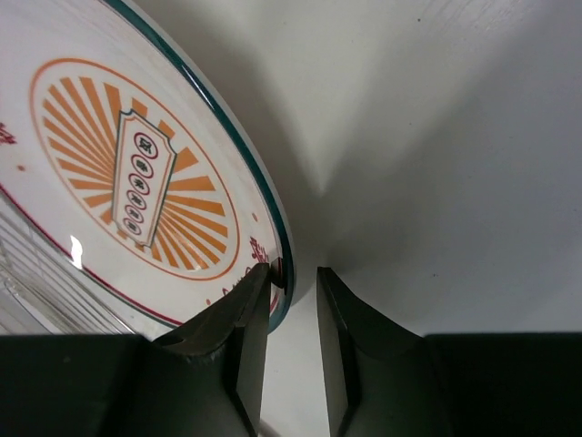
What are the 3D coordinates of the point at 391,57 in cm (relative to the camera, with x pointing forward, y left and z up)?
(8.6, -2.3, 4.0)

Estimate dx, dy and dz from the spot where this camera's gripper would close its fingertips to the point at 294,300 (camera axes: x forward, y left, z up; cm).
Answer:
(2.8, -0.1, -1.7)

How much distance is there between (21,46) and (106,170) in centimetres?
5.4

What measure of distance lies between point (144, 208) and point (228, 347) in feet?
0.392

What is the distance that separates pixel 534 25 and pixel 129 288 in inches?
9.86

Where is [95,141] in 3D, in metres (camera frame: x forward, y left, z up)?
(0.152, 0.087, 0.035)

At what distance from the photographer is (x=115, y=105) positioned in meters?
0.132

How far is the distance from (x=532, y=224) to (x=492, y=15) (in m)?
0.052

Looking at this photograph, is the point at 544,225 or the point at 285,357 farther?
the point at 285,357

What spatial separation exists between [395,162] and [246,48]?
0.055 m

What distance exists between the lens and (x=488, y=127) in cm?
8.4

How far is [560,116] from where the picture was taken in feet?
0.248

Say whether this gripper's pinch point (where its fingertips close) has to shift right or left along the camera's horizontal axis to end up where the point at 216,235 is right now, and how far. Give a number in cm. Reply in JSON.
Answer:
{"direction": "left", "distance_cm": 3.2}

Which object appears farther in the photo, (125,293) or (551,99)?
(125,293)

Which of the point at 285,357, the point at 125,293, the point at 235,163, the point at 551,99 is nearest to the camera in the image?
the point at 551,99

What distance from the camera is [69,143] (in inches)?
6.41

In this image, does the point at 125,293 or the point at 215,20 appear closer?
the point at 215,20

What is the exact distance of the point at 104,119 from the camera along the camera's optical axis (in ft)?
0.461

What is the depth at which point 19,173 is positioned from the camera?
0.676 feet

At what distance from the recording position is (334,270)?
0.146 meters

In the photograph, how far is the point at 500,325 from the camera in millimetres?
118

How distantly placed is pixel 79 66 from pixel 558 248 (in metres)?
0.164

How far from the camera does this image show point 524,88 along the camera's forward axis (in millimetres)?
76

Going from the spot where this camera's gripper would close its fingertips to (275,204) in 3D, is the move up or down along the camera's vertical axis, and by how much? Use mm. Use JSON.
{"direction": "up", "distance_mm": 28}

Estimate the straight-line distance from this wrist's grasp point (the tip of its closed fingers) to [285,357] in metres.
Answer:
0.096

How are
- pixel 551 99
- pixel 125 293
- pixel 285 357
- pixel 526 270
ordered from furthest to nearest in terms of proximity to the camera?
pixel 125 293, pixel 285 357, pixel 526 270, pixel 551 99

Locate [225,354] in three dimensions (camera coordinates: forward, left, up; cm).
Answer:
(6.4, 1.3, -2.4)
